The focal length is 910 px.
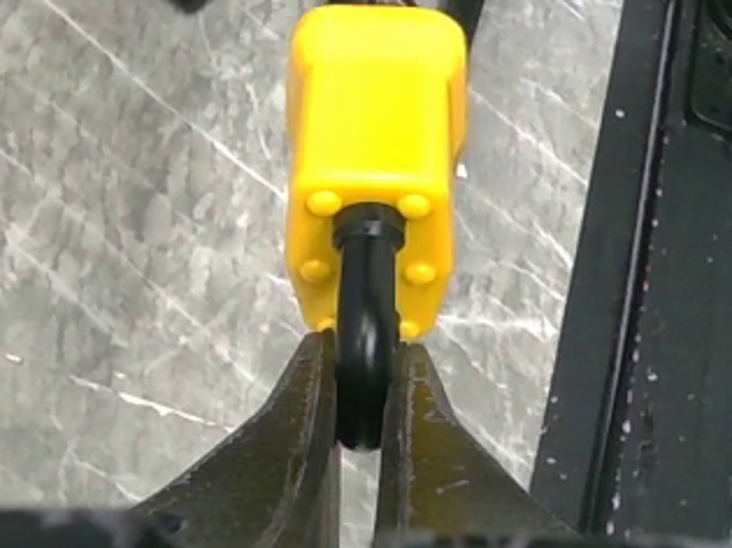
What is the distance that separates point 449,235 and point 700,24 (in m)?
0.492

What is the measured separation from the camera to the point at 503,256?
47.0 cm

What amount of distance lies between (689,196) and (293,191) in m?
0.430

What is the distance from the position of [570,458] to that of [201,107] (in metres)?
0.254

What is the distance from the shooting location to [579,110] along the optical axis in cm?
52.0

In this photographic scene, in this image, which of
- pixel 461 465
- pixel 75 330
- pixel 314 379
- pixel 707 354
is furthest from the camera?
pixel 707 354

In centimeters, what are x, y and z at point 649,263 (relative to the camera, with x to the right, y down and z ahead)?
(15.4, -0.6, 48.6)

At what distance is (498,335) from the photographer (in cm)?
45.1

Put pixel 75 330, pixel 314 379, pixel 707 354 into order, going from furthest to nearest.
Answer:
pixel 707 354, pixel 75 330, pixel 314 379

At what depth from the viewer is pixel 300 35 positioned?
0.459 ft

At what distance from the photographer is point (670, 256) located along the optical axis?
19.33 inches

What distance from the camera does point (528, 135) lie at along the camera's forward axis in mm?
504

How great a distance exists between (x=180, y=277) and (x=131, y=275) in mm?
22

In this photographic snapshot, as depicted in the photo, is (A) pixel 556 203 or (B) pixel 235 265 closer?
(B) pixel 235 265

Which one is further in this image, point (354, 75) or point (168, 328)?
point (168, 328)

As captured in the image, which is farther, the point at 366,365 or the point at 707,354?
the point at 707,354

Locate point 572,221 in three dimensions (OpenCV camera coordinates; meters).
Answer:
(0.112, -0.028, 0.488)

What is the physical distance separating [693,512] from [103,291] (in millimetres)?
297

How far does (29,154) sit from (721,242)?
0.367 meters

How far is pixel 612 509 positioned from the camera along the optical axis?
0.427m

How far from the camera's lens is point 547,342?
45.5 cm

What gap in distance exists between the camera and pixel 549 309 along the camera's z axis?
46.3cm

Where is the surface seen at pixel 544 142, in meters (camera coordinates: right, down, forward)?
(0.101, -0.074, 0.505)
